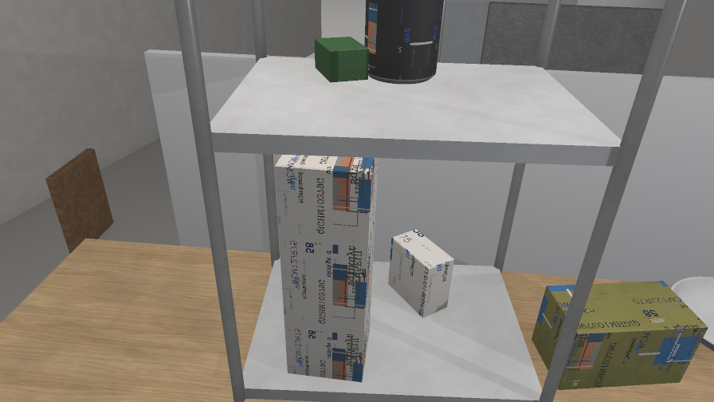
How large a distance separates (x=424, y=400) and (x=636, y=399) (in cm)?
20.5

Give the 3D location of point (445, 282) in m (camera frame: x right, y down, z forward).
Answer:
(0.095, 0.088, 0.532)

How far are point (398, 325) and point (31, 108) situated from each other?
7.770 ft

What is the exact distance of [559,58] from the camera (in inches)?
94.20

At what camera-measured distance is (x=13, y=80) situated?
215.1cm

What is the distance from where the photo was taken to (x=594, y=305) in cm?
47.3

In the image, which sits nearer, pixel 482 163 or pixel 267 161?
pixel 267 161

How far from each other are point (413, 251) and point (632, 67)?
2344 millimetres

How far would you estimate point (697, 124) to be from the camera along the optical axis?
0.792 meters

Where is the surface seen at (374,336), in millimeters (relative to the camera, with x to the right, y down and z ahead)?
(19, 140, 515)

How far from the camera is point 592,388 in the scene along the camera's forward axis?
1.581ft

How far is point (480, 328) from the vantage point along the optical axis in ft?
1.737

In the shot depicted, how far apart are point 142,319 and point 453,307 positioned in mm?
346

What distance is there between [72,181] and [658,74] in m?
2.098

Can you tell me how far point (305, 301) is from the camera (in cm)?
42.2

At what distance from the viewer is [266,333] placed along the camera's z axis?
1.688 ft

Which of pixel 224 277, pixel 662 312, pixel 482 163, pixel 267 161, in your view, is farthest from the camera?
pixel 482 163

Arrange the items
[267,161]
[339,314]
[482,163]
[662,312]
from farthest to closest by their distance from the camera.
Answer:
[482,163], [267,161], [662,312], [339,314]

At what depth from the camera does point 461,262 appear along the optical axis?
969mm

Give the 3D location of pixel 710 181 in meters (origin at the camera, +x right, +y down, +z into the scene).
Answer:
(0.596, -0.033, 0.837)

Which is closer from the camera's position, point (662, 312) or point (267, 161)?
point (662, 312)

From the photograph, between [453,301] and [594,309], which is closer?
[594,309]

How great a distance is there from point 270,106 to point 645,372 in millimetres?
428
